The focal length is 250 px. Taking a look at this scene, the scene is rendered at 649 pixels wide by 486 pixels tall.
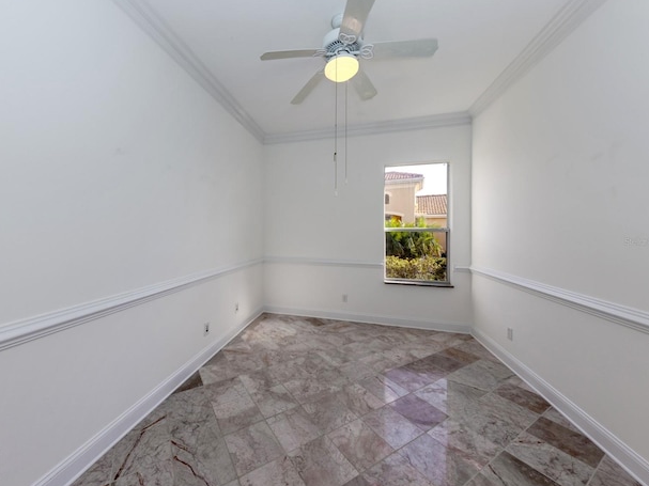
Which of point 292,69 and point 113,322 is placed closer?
point 113,322

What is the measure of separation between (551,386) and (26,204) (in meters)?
3.44

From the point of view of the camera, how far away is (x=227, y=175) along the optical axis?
279 centimetres

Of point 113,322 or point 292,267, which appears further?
point 292,267

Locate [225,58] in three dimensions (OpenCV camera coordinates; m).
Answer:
(-0.86, -1.59, 2.09)

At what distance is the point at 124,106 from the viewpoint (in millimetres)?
1567

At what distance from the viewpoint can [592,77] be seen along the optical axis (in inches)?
60.7

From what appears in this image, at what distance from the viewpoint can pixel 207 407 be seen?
1833 millimetres

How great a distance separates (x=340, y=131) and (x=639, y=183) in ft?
9.48

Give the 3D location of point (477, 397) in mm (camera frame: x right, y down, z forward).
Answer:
(1216, 1234, 1970)

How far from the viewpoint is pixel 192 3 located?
1590 mm

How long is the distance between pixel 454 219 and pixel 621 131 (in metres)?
1.87

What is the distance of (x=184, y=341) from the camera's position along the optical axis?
2.16 meters

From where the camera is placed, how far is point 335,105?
9.41 ft

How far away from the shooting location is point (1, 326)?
3.37ft

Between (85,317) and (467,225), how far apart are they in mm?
3728

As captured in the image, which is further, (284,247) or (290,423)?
(284,247)

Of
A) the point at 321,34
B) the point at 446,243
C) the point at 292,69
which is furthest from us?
the point at 446,243

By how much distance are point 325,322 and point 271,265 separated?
1.22 meters

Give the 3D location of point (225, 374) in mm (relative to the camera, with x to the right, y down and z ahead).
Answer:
(-914, 1206, 2250)

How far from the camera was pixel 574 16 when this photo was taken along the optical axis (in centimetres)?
160

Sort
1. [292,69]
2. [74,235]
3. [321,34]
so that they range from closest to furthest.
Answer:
[74,235]
[321,34]
[292,69]

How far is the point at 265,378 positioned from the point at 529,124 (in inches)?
125
